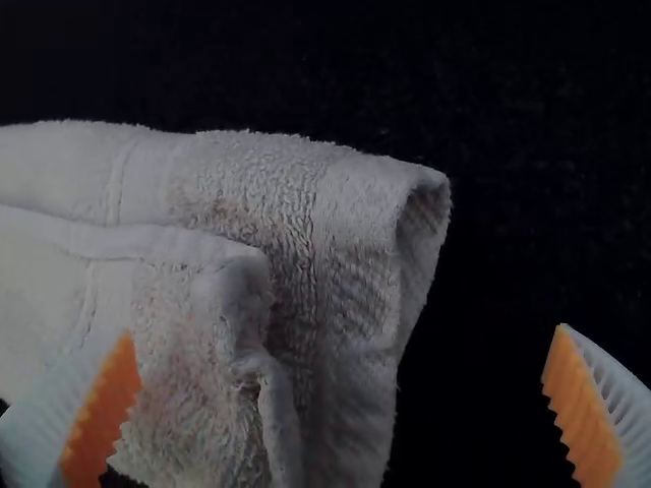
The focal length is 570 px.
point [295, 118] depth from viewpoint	16 cm
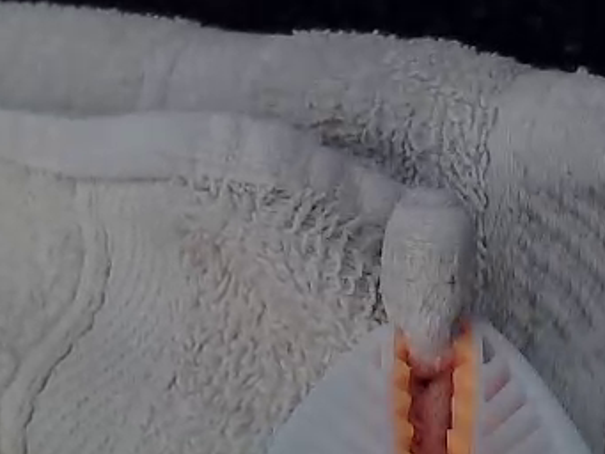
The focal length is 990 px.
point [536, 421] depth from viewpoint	11 cm
